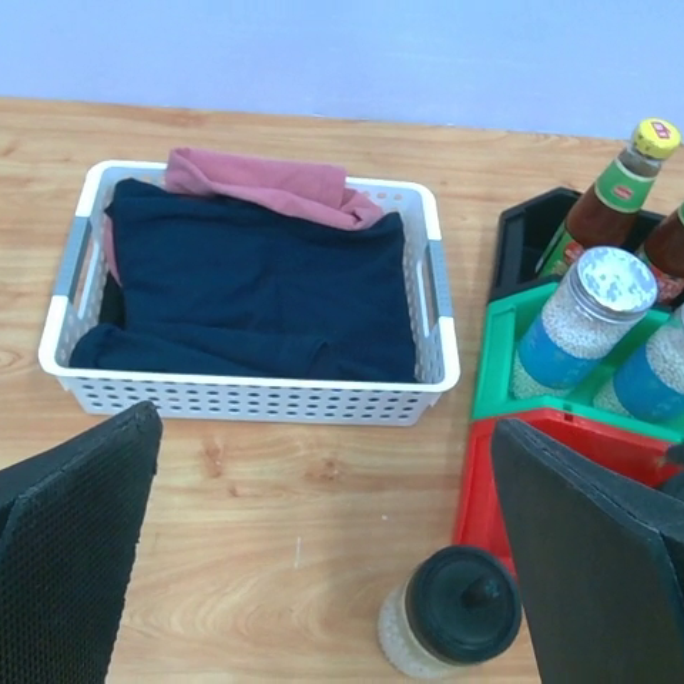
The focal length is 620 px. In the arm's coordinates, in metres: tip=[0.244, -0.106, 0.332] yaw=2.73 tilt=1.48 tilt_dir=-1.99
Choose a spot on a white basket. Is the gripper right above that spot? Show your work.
White basket: at (220, 398)
Going straight down, the gripper lands at: (271, 645)
Gap right in the picture ≈ -0.051 m
Gap up in the picture ≈ 0.159 m
Picture right, in the arm's axes = (cos(yaw), sin(yaw)) = (cos(2.73), sin(2.73)) = (-0.916, 0.400)
Picture up, in the arm's axes = (-sin(yaw), cos(yaw)) = (-0.400, -0.916)
Move = gap right * picture right + gap up * picture up = -0.051 * (-0.916, 0.400) + 0.159 * (-0.400, -0.916) = (-0.017, -0.166) m
Goal = tip + move = (0.244, -0.106) + (-0.017, -0.166) = (0.227, -0.272) m
Distance to move = sqrt((-0.017)^2 + (-0.166)^2) = 0.167 m
Lined up (within 0.02 m)? 0.167 >= 0.02, so no
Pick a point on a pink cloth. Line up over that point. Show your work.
Pink cloth: at (299, 188)
Going straight down, the gripper lands at: (271, 645)
Gap right in the picture ≈ -0.004 m
Gap up in the picture ≈ 0.344 m
Picture right, in the arm's axes = (cos(yaw), sin(yaw)) = (cos(2.73), sin(2.73)) = (-0.916, 0.400)
Picture up, in the arm's axes = (-sin(yaw), cos(yaw)) = (-0.400, -0.916)
Move = gap right * picture right + gap up * picture up = -0.004 * (-0.916, 0.400) + 0.344 * (-0.400, -0.916) = (-0.134, -0.317) m
Goal = tip + move = (0.244, -0.106) + (-0.134, -0.317) = (0.110, -0.423) m
Distance to move = sqrt((-0.134)^2 + (-0.317)^2) = 0.344 m
Lined up to begin with (within 0.02 m)? 0.344 >= 0.02, so no
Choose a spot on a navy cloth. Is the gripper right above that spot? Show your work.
Navy cloth: at (262, 292)
Going straight down, the gripper lands at: (271, 645)
Gap right in the picture ≈ -0.027 m
Gap up in the picture ≈ 0.250 m
Picture right, in the arm's axes = (cos(yaw), sin(yaw)) = (cos(2.73), sin(2.73)) = (-0.916, 0.400)
Picture up, in the arm's axes = (-sin(yaw), cos(yaw)) = (-0.400, -0.916)
Move = gap right * picture right + gap up * picture up = -0.027 * (-0.916, 0.400) + 0.250 * (-0.400, -0.916) = (-0.075, -0.240) m
Goal = tip + move = (0.244, -0.106) + (-0.075, -0.240) = (0.169, -0.346) m
Distance to move = sqrt((-0.075)^2 + (-0.240)^2) = 0.251 m
Lined up (within 0.02 m)? 0.251 >= 0.02, so no
